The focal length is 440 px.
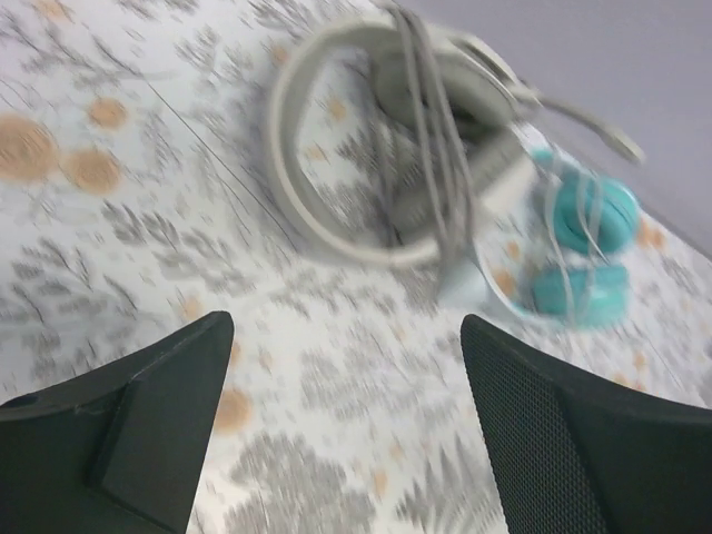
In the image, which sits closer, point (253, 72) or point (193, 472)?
point (193, 472)

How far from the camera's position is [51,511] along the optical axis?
2.55 inches

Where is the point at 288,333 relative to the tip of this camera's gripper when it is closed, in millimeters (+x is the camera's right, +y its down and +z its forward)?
(-42, 28, 175)

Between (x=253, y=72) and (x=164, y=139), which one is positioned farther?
(x=253, y=72)

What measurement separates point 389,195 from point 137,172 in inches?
7.72

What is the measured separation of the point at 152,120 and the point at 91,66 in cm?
4.7

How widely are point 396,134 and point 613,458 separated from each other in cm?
35.1

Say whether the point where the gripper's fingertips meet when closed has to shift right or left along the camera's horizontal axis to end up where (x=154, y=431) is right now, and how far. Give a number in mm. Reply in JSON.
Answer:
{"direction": "left", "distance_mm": 40}

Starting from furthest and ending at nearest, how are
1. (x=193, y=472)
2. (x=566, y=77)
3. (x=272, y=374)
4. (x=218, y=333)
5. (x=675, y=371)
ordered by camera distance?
(x=675, y=371), (x=566, y=77), (x=272, y=374), (x=218, y=333), (x=193, y=472)

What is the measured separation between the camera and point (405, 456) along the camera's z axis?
0.366 metres

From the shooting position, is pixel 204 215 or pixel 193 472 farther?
pixel 204 215

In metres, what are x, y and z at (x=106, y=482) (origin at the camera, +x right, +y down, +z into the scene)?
(-0.042, 0.036, 0.074)

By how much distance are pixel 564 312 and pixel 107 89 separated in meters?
0.400

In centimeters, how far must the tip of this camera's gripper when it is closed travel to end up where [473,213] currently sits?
17.9

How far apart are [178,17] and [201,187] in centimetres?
12.1

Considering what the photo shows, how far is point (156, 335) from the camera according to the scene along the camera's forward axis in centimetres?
28.2

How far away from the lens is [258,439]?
0.309m

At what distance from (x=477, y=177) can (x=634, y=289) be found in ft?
1.221

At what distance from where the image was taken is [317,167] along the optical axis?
34.4 centimetres

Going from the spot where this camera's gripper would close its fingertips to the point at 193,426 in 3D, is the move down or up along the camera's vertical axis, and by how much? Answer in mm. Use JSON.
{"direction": "down", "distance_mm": 23}

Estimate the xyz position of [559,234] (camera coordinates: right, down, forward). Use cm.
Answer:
(21.4, -3.7, 43.8)

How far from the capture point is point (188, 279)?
11.56 inches

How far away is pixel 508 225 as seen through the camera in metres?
0.440

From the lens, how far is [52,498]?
0.064 meters

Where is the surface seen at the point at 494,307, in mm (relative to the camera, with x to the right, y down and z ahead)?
(133, 33, 395)

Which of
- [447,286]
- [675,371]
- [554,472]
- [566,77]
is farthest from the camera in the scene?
[675,371]

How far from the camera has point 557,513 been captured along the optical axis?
8.1 cm
